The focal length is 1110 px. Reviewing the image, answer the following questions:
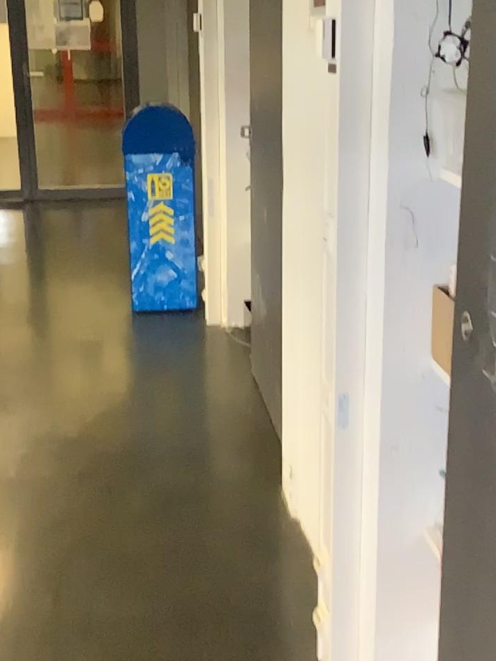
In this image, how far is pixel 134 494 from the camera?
3.68m

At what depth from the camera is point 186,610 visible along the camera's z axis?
117 inches

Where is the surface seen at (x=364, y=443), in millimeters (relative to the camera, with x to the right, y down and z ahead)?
(255, 246, 2431)

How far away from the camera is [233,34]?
449 cm

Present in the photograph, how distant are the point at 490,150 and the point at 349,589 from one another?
128cm

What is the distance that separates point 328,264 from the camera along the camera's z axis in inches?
95.5

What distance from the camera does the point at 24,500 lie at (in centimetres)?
364

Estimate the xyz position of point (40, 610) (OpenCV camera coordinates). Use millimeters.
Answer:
(-560, 753, 2973)

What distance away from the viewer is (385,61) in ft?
7.26

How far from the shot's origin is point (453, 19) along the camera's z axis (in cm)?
210

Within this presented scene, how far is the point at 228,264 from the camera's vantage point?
4.98 metres

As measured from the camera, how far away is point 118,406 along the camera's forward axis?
446 cm

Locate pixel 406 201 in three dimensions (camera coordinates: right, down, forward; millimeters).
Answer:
(321, -260, 2269)
